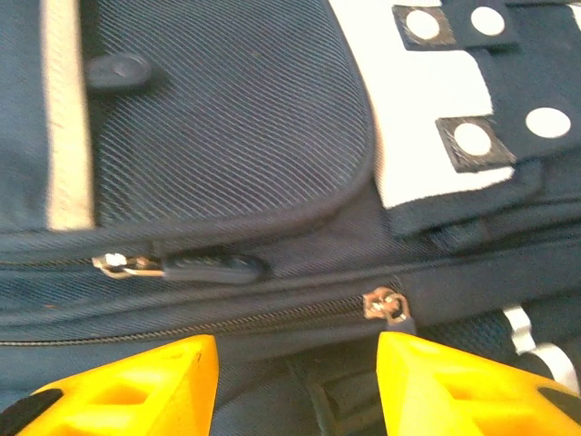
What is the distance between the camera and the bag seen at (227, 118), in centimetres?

13 centimetres

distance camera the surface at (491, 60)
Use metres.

0.16 metres

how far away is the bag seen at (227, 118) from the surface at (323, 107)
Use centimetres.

4 centimetres

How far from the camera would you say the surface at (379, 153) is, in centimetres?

14 centimetres

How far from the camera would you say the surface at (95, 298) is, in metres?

0.11 metres

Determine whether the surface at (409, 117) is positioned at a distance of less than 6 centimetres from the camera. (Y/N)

N

